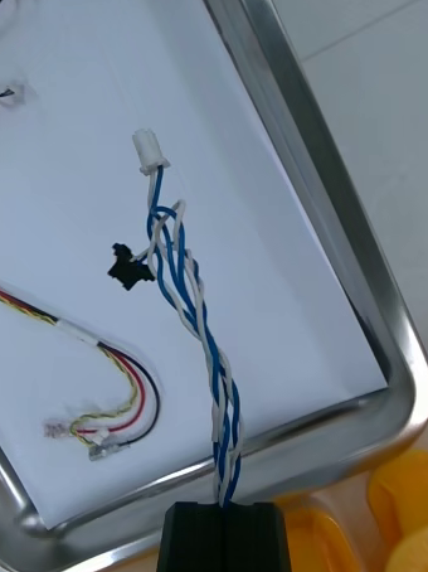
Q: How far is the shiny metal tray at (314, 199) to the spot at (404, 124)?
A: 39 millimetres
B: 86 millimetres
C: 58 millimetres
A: C
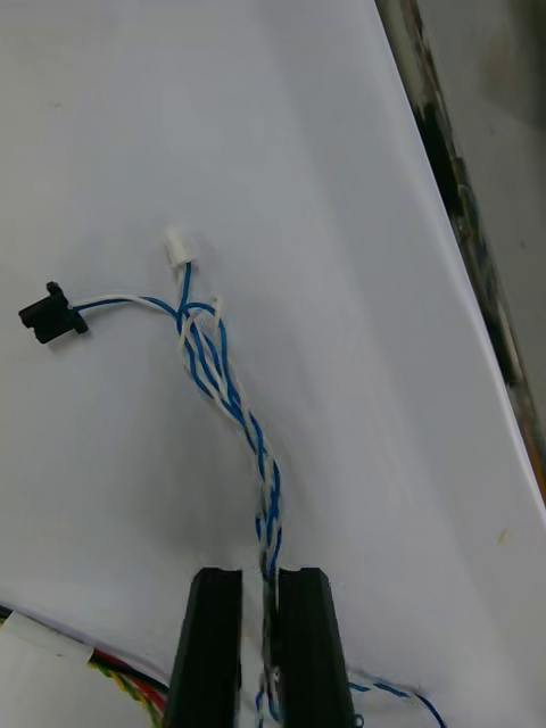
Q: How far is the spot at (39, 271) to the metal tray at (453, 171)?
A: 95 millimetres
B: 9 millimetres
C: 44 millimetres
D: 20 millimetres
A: A
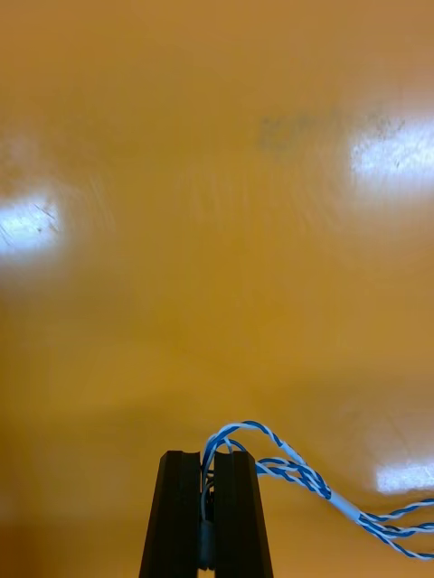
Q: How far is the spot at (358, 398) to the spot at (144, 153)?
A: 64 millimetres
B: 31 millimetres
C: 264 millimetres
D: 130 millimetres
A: D
